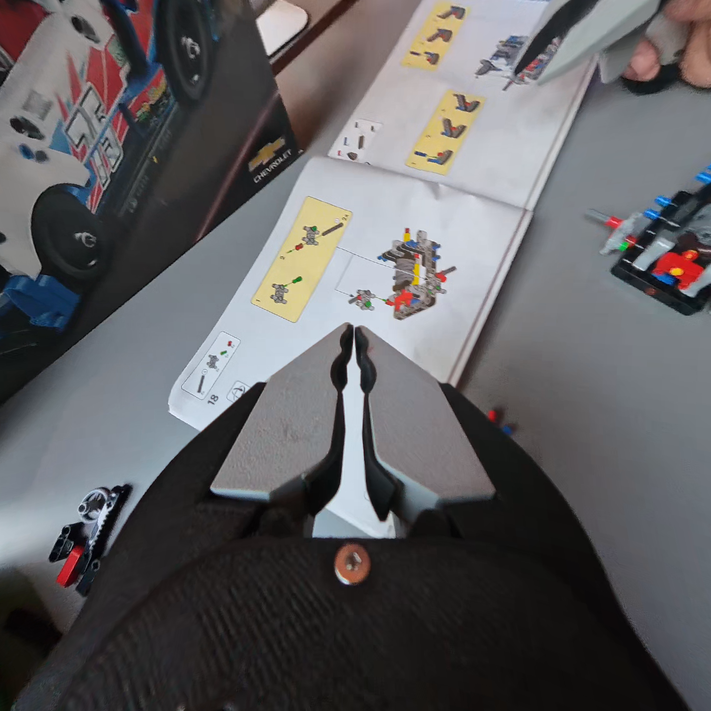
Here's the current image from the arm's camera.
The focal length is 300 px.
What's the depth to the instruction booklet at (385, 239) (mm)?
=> I'd estimate 246 millimetres.
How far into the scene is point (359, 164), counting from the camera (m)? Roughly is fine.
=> It's roughly 0.26 metres from the lens.
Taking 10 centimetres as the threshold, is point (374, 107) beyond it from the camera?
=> Yes.
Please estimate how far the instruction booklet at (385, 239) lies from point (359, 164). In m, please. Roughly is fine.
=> Somewhere around 0.08 metres.
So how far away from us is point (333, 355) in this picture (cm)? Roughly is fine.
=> Maybe 11 centimetres.
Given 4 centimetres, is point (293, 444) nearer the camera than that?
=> No.
